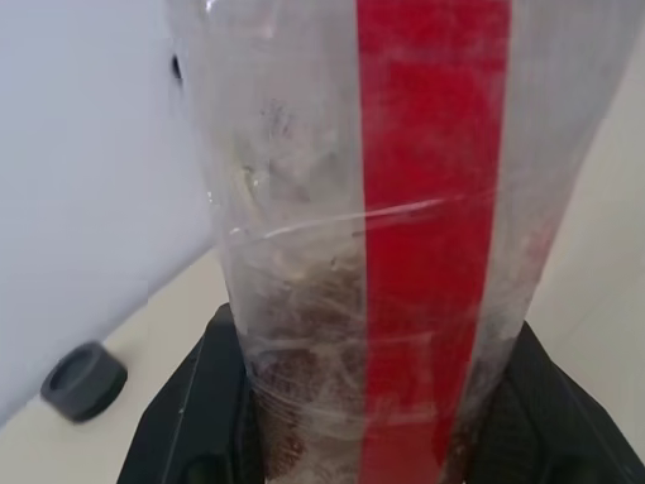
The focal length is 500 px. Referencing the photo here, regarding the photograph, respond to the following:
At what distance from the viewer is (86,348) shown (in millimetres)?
401

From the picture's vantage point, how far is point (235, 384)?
6.2 centimetres

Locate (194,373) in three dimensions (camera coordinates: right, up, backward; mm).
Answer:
(-17, -17, -64)

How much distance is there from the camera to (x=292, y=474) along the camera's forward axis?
6.8 cm

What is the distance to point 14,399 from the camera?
1.415ft

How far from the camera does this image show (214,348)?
6.8 cm

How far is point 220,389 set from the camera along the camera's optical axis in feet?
0.201

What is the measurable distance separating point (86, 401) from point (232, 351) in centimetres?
37.1

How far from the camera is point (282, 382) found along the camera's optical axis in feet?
0.203

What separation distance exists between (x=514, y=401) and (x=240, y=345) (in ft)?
0.116

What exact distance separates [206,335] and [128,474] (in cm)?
2.1

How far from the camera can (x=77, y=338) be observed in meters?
0.456

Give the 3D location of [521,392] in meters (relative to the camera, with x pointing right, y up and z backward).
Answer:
(0.025, -0.019, -0.061)

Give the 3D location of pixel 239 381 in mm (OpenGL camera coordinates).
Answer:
(-11, -18, -63)

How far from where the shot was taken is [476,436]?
68mm
